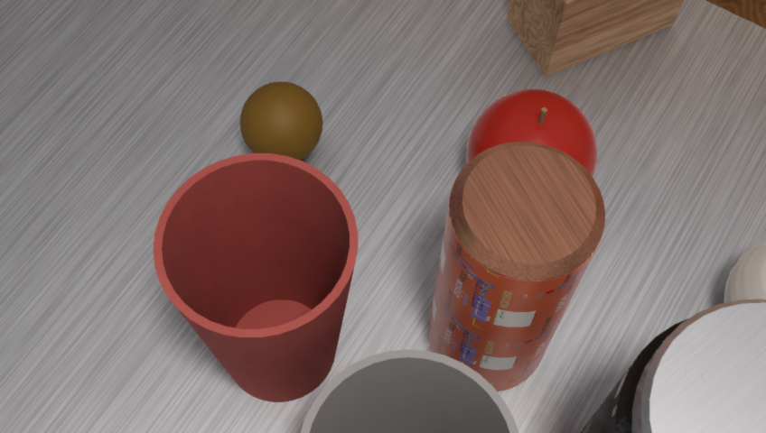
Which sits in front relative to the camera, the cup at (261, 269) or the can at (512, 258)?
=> the can
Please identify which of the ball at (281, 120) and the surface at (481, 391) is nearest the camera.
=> the surface at (481, 391)
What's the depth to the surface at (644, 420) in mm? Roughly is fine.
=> 284 mm
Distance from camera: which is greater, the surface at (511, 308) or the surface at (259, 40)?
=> the surface at (259, 40)
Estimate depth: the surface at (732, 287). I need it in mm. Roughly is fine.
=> 432 mm
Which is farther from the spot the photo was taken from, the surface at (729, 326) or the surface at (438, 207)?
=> the surface at (438, 207)
